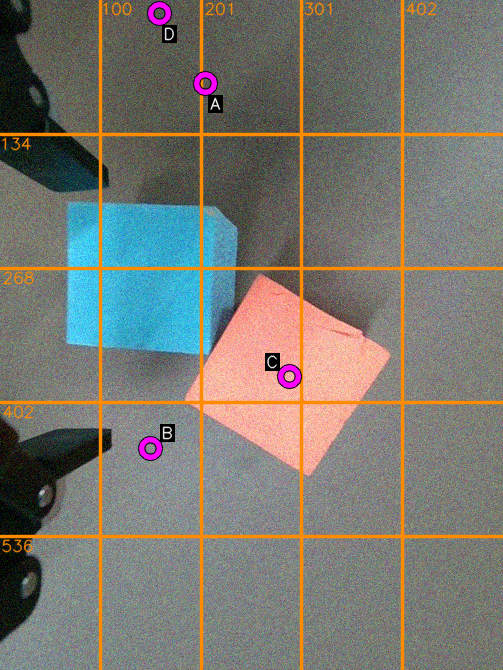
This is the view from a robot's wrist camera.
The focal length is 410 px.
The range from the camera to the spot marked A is 21 cm.
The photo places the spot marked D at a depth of 21 cm.
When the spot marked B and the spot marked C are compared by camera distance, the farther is the spot marked B.
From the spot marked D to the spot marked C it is 20 cm.
